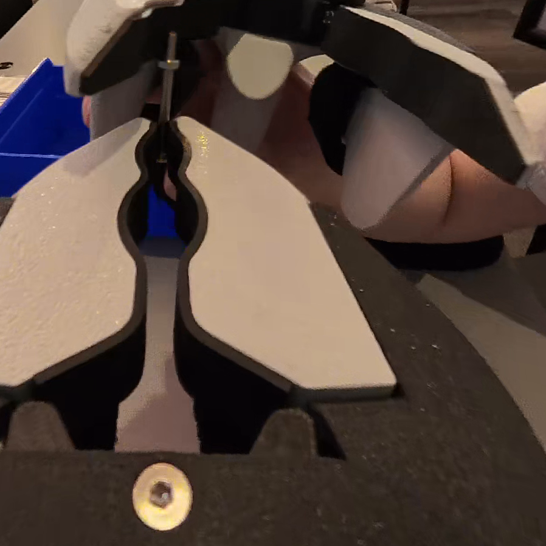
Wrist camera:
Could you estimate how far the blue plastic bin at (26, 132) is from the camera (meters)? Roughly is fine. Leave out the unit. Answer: 0.49
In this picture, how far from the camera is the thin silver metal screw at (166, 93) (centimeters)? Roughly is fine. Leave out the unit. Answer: 12
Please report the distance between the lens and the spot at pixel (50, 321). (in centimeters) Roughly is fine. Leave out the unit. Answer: 7
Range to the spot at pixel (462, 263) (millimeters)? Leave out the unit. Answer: 479
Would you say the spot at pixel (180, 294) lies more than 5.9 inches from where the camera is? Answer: No.
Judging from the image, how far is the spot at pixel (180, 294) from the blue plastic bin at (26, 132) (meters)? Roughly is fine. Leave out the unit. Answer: 0.51
